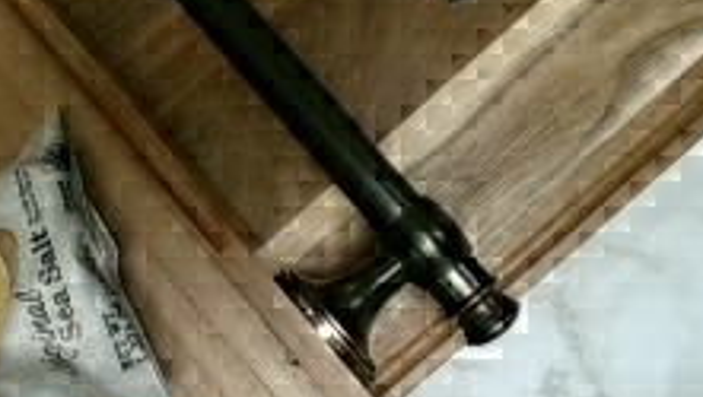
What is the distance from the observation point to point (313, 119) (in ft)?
1.224

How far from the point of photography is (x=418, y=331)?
44.2cm

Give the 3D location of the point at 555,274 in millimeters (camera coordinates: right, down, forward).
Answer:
(90, 34, 454)

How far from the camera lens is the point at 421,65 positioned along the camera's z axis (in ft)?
1.464

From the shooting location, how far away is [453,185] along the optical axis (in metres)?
0.445

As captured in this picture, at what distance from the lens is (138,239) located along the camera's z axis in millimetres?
426

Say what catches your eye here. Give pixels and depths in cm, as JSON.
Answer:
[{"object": "dark bar handle", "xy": [246, 61], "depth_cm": 37.5}, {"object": "darker tray", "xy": [675, 46], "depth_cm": 44.8}]

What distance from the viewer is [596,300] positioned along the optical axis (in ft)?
1.487

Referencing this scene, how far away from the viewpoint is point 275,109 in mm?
377

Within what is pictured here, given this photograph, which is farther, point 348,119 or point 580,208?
point 580,208

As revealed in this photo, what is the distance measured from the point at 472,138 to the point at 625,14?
8.7cm

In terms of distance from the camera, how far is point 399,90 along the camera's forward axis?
1.461ft

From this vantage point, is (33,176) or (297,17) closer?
(33,176)

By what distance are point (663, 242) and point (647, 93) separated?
67mm

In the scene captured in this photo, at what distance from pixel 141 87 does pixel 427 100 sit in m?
0.131

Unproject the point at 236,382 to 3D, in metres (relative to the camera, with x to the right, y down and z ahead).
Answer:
(-0.049, 0.079, 0.423)

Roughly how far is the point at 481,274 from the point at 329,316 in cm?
6.2
